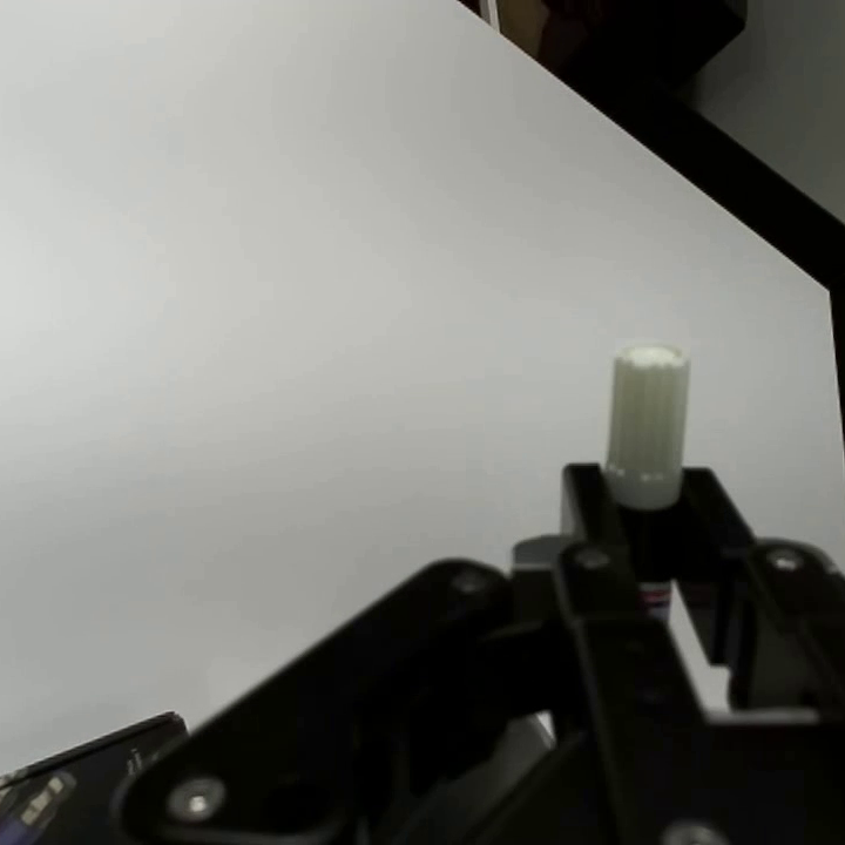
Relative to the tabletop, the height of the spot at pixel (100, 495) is 0 cm.
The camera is 37 cm above the tabletop.
